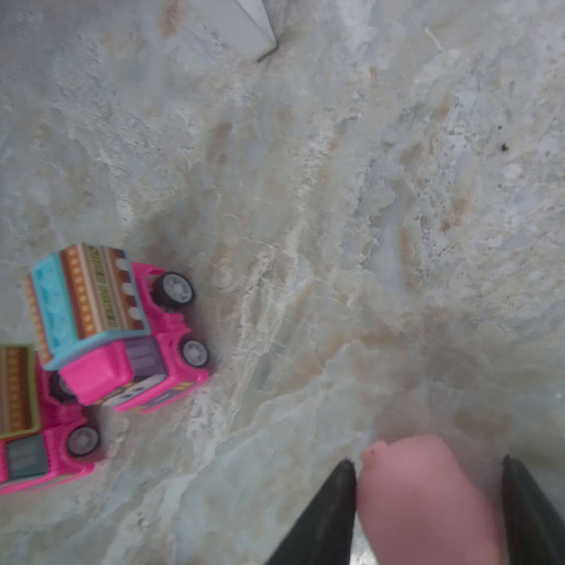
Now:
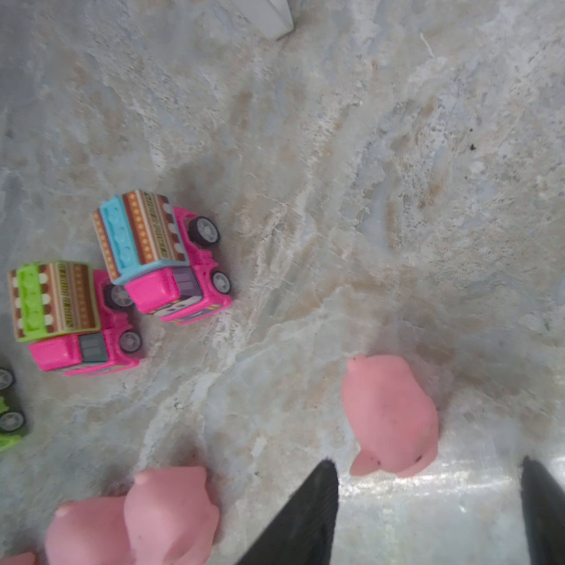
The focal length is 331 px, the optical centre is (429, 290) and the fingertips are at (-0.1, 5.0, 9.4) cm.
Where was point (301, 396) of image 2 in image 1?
[302, 500]
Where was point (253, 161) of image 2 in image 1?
[233, 200]
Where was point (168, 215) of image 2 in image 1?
[123, 272]
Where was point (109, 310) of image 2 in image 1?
[55, 402]
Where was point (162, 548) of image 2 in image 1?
out of view
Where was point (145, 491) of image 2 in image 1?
out of view
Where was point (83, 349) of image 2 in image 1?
[10, 461]
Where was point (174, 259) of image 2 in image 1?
[127, 329]
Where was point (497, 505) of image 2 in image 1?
out of view
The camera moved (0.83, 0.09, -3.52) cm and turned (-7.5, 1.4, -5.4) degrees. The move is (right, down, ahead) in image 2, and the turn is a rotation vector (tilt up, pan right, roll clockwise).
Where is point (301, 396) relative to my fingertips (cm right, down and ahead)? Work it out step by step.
Same point in image 1: (302, 500)
Lens distortion: small
Without the rotation = (302, 500) rotated by (7.5, -1.4, 5.4) degrees = (285, 433)
Parallax in y = 433 - 396 = 37 px
Pixels from centre = 433 - 290 = 143 px
Depth = (focal length * move down - pixels from centre * move ahead) / parallax = (331 * 0.09 - 143 * (-3.52)) / 37 = (29.79 - (-503.36)) / 37 = 533.15 / 37 = 14.4 cm
Right of the camera: about -5.5 cm
Down from the camera: about 4.3 cm
Offset = (right, down, depth) - fingertips = (-5.5, 4.3, 14.4) - (-0.1, 5.0, 9.4) = (-5.4, -0.7, 5.0) cm
Between the fingers? no
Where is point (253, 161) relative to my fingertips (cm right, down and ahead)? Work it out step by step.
Same point in image 1: (233, 200)
Lens distortion: small, but non-square pixels can throw off triangulation
Depth: about 15.5 cm
Right of the camera: about -8.2 cm
Down from the camera: about -5.7 cm
Offset = (right, down, depth) - fingertips = (-8.2, -5.7, 15.5) - (-0.1, 5.0, 9.4) = (-8.1, -10.7, 6.1) cm
Between the fingers? no
